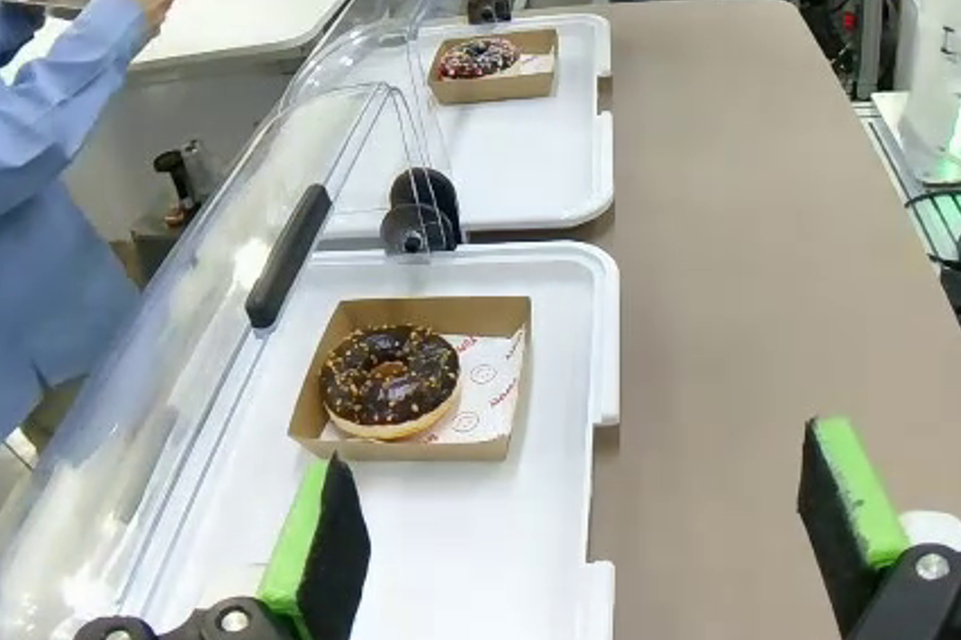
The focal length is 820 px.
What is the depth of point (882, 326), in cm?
54.1
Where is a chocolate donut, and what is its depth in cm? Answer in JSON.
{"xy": [387, 381], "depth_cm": 51.9}
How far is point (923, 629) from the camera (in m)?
0.08
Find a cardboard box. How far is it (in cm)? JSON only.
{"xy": [485, 317], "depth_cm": 57.1}
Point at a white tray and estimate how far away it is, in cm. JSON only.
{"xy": [485, 625], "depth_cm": 39.1}
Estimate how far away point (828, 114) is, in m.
0.79
